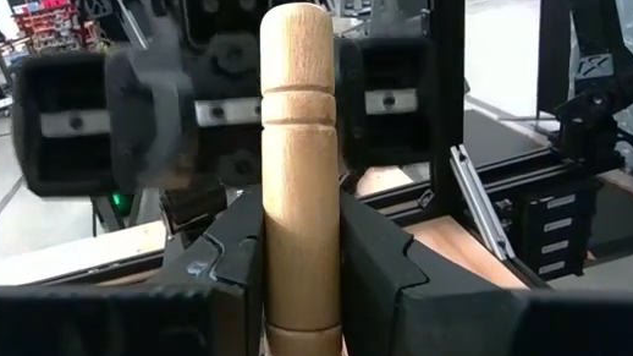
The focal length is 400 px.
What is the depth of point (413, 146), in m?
0.19
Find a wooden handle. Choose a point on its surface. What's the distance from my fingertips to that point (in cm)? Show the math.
Where the fingertips would meet: at (295, 213), depth ≈ 11.0 cm
Wooden handle: at (300, 288), depth ≈ 8.1 cm
Forward = object depth - fingertip depth = 8.1 - 11.0 = -2.9 cm
Right of the fingertips ≈ -0.2 cm
Down from the fingertips ≈ 1.1 cm
Straight-line distance = √(forward² + right² + down²) = √((-2.9)² + (-0.2)² + 1.1²) = 3.1 cm
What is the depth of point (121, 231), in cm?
72.2
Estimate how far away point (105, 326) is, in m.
0.04
